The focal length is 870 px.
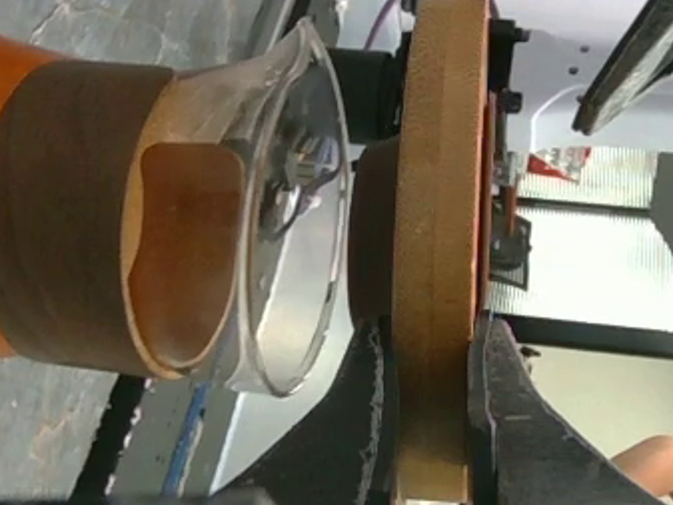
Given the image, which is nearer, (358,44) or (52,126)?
(52,126)

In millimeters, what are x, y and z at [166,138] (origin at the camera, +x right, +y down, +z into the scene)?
(-31, -21, 165)

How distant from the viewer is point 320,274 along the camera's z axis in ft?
0.598

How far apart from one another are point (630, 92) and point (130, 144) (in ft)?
0.388

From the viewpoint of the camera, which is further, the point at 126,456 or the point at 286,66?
the point at 126,456

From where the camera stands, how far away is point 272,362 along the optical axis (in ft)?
0.560

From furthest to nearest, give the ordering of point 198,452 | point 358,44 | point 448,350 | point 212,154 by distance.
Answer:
point 358,44 > point 198,452 > point 212,154 > point 448,350

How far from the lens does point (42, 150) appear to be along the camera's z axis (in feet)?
0.550

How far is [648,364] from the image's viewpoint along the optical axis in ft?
13.600

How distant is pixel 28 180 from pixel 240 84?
4.3cm

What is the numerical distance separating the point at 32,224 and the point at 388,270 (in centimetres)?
6.7

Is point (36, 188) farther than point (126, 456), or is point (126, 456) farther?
point (126, 456)

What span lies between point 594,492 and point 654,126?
448 mm

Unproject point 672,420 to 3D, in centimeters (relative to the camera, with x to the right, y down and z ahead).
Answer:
(164.2, 82.4, 407.9)

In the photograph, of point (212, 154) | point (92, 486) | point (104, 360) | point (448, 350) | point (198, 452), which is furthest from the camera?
point (198, 452)

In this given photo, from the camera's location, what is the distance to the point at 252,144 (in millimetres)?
158

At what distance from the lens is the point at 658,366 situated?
4136 millimetres

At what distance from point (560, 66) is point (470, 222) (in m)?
0.416

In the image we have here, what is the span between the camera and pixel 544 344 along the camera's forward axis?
4.239 m

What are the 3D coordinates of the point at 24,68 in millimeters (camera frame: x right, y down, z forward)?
(-62, -37, 181)

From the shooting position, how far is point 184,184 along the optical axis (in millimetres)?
161

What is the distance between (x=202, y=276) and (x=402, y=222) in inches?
1.90

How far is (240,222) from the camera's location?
156 mm
